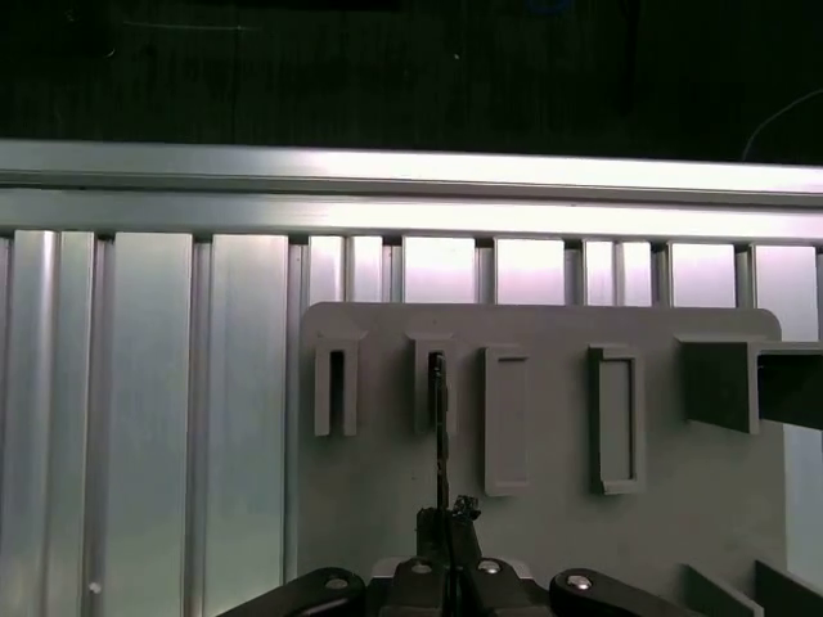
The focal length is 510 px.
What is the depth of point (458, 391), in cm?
20.7
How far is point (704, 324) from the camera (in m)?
0.218
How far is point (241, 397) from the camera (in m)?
0.208
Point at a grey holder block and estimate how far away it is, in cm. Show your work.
Position in the image: (615, 365)
Opposite edges: (617, 346), (617, 494)
Apparent span = 494 - 346 = 148 px
Real span ≈ 5.8 cm
Depth = focal length · real span / apparent span = 510 · 5.8 / 148 = 20.0 cm
